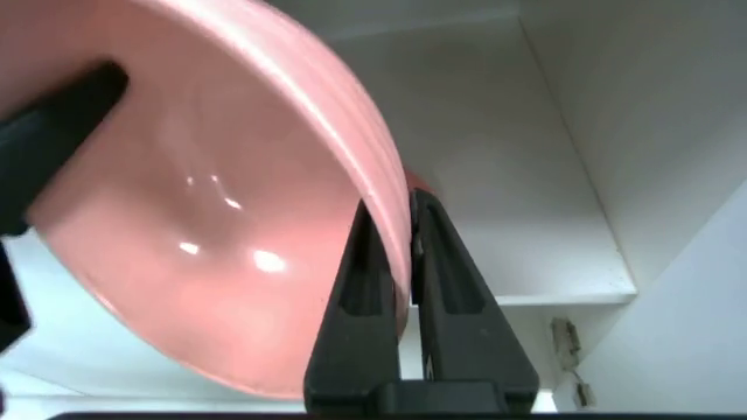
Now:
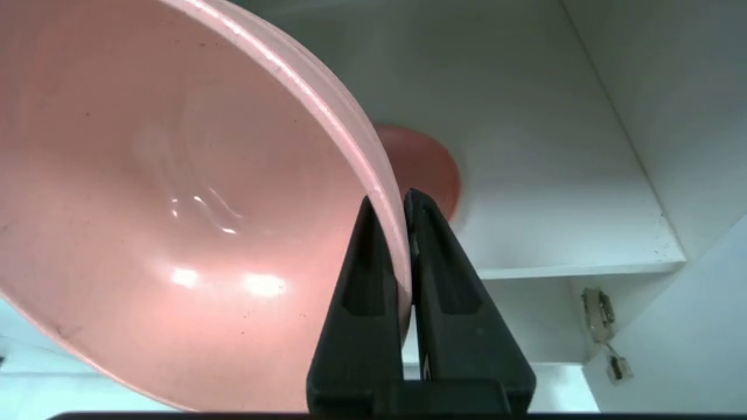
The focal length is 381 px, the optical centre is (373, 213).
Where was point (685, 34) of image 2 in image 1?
[634, 94]
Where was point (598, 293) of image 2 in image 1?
[566, 322]
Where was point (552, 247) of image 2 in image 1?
[520, 277]
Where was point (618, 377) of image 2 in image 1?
[583, 404]
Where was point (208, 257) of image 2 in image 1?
[209, 272]
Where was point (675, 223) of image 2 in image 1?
[628, 258]
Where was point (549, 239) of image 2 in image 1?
[517, 269]
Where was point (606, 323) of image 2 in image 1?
[573, 351]
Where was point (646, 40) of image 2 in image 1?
[604, 95]
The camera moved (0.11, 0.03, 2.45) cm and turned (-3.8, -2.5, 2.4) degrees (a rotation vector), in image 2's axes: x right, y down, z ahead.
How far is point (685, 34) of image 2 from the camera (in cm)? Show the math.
Match in image 1: (634, 94)
Lens distortion: small
Without the rotation = (634, 94) rotated by (3.8, 2.5, -2.4) degrees = (660, 49)
Disparity in x = 660 - 685 = -25 px
Pixels from centre = 660 - 373 = 287 px
Depth = (focal length * move right - pixels from centre * move ahead) / disparity = (381 * 0.11 - 287 * 2.45) / (-25) = (41.91 - 703.15) / (-25) = -661.24 / (-25) = 26.4 cm
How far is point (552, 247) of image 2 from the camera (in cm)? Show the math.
Match in image 1: (520, 277)
Lens distortion: small
Without the rotation = (520, 277) rotated by (3.8, 2.5, -2.4) degrees = (540, 246)
Disparity in x = 540 - 552 = -12 px
Pixels from centre = 540 - 373 = 167 px
Depth = (focal length * move right - pixels from centre * move ahead) / disparity = (381 * 0.11 - 167 * 2.45) / (-12) = (41.91 - 409.15) / (-12) = -367.24 / (-12) = 30.6 cm
